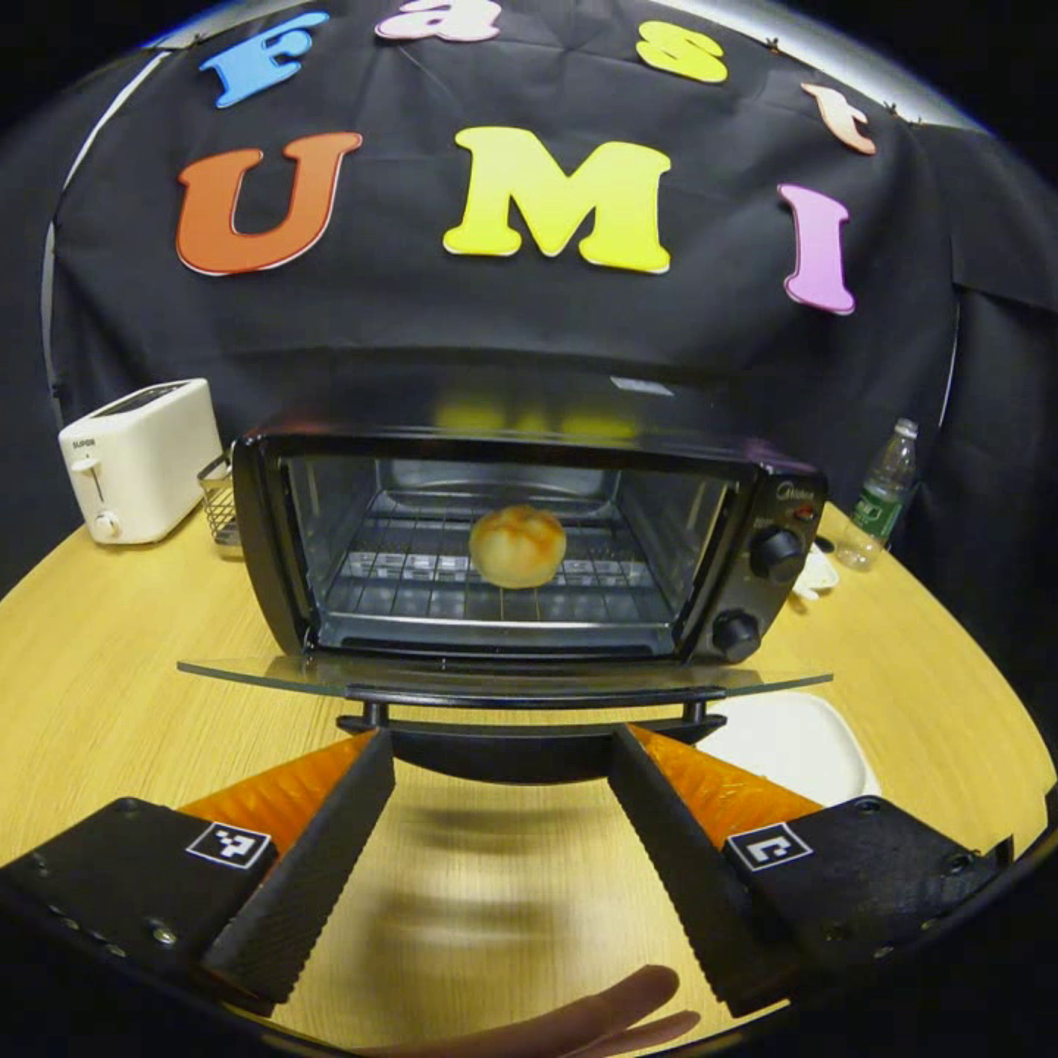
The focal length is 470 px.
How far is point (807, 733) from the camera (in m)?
0.243
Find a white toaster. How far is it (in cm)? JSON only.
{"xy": [140, 459], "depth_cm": 35.5}
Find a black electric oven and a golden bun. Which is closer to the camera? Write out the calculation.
Black electric oven: at (753, 507), depth ~ 21.0 cm
Golden bun: at (517, 544), depth ~ 27.8 cm
Depths: 21.0 < 27.8
Closer to the camera: black electric oven
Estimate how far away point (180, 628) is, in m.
0.304
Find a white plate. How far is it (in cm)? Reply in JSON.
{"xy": [797, 735], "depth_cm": 24.3}
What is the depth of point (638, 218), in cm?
51.0
